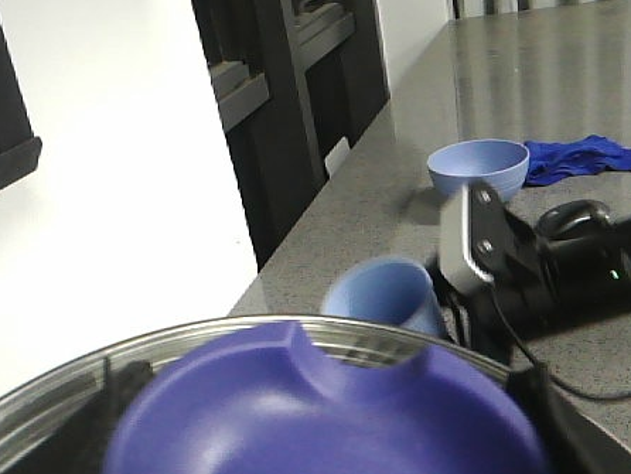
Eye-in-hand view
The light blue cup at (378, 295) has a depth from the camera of 53.7 cm.
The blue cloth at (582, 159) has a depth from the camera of 104.1 cm.
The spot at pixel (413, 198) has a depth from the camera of 107.1 cm.
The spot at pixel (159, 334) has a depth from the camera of 19.8 cm.
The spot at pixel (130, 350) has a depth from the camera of 18.9 cm.
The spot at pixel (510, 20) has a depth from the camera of 226.3 cm.
